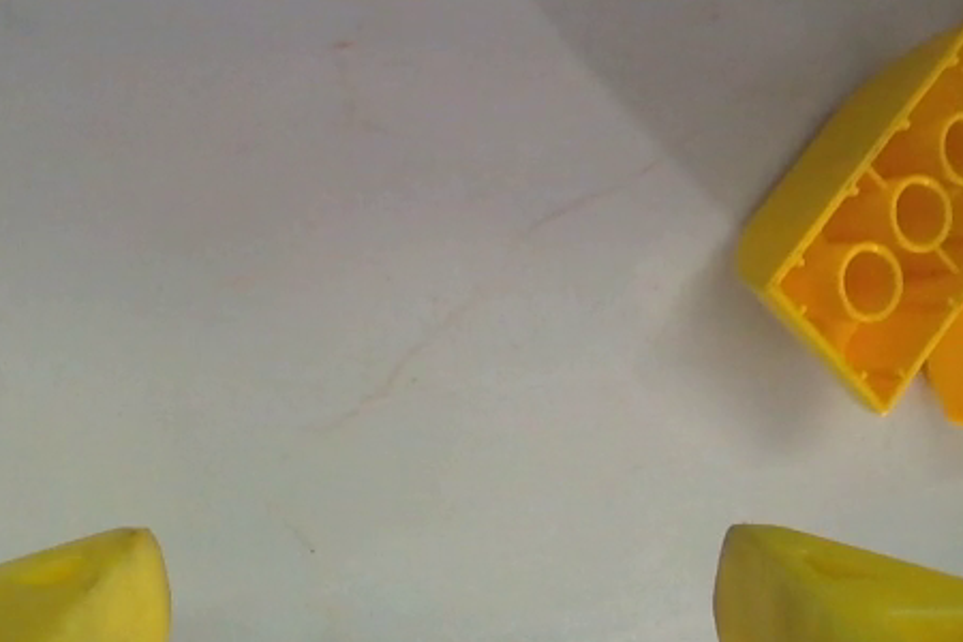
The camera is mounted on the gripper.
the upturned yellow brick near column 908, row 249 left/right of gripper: Right.
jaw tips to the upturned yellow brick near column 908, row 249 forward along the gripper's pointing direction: 2 in.
